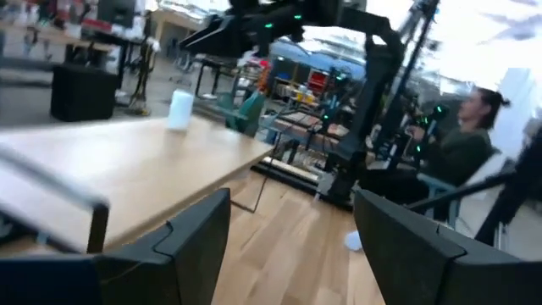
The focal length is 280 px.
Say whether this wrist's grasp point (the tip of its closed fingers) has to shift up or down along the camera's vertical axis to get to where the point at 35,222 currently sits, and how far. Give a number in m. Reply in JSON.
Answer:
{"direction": "down", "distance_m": 0.023}

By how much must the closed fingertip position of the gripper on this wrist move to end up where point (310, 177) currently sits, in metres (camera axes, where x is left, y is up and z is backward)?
(-0.107, -0.051, -0.747)

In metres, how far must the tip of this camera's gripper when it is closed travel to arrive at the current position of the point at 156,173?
0.211

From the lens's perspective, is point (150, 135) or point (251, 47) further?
point (251, 47)

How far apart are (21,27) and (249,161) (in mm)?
3417

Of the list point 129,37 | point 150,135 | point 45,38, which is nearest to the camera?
point 150,135

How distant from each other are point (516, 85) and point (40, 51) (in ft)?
18.240

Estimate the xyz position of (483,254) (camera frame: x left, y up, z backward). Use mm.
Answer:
(-47, -22, -60)

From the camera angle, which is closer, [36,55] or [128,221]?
[128,221]

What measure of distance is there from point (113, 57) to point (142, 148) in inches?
172.20

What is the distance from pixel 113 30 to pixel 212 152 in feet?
13.527

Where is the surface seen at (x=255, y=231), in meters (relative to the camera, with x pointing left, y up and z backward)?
(0.032, -0.141, -0.504)

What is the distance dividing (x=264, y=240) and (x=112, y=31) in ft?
13.570

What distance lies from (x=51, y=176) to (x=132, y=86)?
489.1cm

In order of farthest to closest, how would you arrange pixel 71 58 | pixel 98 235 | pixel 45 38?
pixel 71 58 > pixel 45 38 > pixel 98 235

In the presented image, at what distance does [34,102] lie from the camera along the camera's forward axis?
9.950ft

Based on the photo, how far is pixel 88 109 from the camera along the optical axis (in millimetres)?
3047

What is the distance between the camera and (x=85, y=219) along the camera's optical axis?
0.607 ft

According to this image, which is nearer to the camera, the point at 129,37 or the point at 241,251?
the point at 241,251

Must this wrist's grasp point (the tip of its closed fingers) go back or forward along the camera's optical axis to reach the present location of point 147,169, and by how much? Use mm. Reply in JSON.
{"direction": "forward", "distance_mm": 168}

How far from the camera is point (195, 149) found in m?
0.378

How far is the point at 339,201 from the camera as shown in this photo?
0.724 metres

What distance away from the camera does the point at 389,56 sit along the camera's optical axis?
0.590 metres

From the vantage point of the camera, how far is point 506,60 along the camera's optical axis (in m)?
3.426

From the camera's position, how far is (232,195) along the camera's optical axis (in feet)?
2.012

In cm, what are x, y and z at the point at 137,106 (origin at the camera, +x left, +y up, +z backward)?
(195.8, 70.3, -395.8)

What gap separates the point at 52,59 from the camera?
3.133 m
